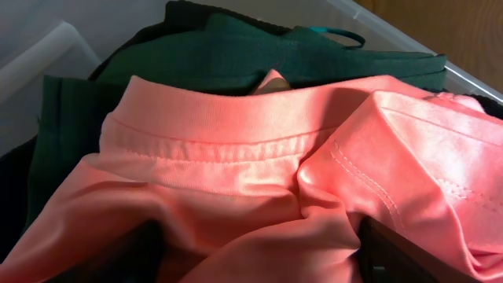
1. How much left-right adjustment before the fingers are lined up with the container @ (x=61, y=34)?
18.6 centimeters to the left
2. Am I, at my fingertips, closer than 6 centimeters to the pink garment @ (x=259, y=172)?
yes
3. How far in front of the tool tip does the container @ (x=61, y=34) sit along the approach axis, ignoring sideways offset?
19.5 centimeters
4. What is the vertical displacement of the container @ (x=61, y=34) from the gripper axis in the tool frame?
5.8 centimeters up
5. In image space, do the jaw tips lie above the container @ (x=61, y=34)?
no
